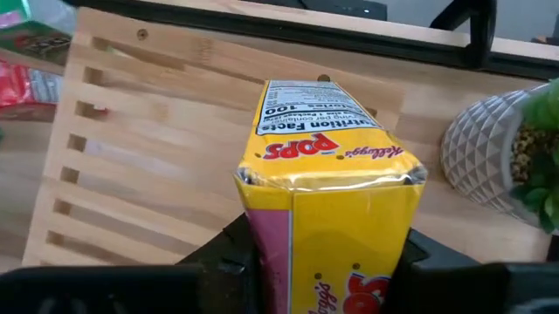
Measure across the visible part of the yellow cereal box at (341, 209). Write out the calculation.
Actual size ≈ 3.9 cm
Edge pixels: (235, 176), (407, 230)
Size in pixels = √((407 − 235)² + (230 − 176)²) = 180 px
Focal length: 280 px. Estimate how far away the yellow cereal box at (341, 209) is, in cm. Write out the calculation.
Depth = focal length × actual size / size in pixels = 280 × 3.9 / 180 = 6.1 cm
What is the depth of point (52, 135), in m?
0.221
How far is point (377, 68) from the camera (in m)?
0.354
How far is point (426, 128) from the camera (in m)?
0.351
